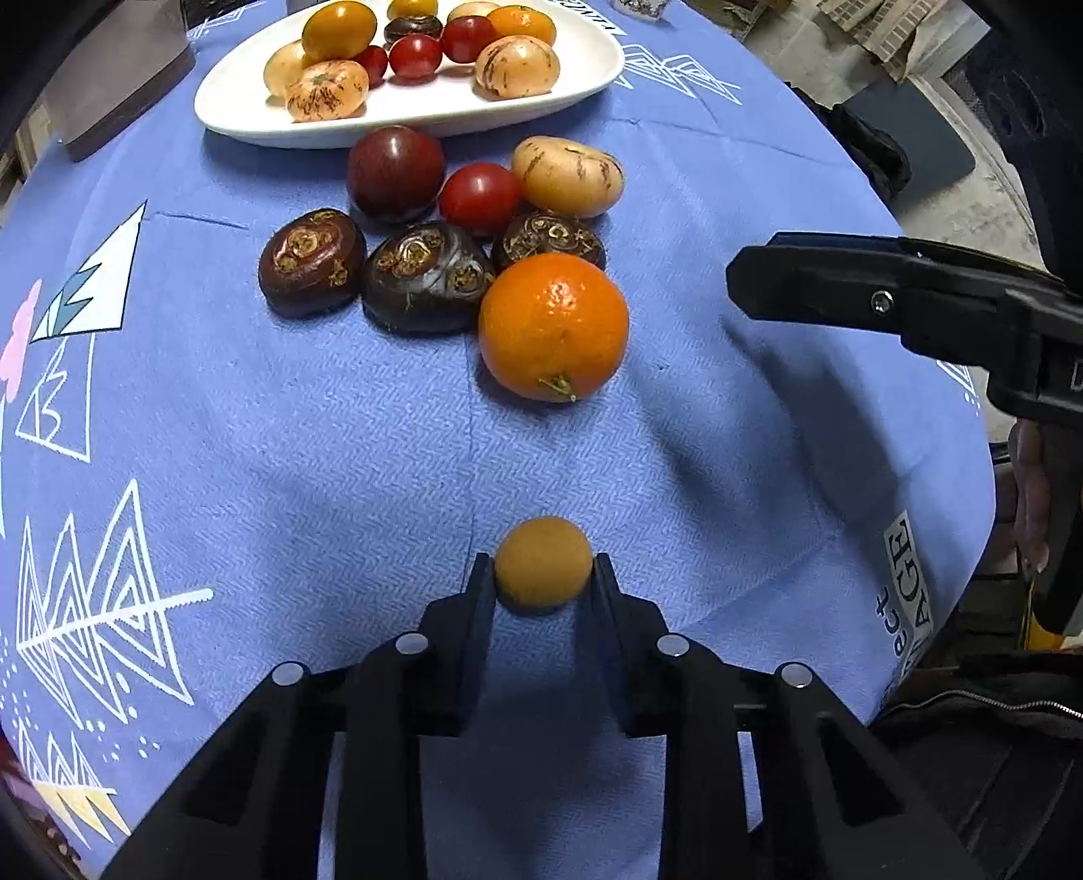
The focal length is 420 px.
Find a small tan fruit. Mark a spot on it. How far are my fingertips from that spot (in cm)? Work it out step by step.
Where the fingertips would meet: pixel (542, 569), depth ≈ 13.1 cm
Small tan fruit: pixel (540, 562), depth ≈ 10.9 cm
Forward = object depth − fingertip depth = 10.9 − 13.1 = -2.2 cm
Right of the fingertips ≈ -0.1 cm
Down from the fingertips ≈ -0.8 cm
Distance = √(forward² + right² + down²) = √((-2.2)² + (-0.1)² + (-0.8)²) = 2.3 cm
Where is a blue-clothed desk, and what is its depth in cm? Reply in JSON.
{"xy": [271, 434], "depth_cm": 11.9}
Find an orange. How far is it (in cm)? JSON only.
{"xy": [554, 327], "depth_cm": 10.6}
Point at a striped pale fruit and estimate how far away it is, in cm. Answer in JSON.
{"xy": [567, 174], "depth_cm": 12.6}
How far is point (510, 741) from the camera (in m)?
0.117
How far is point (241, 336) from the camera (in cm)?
12.1
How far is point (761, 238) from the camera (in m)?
0.187
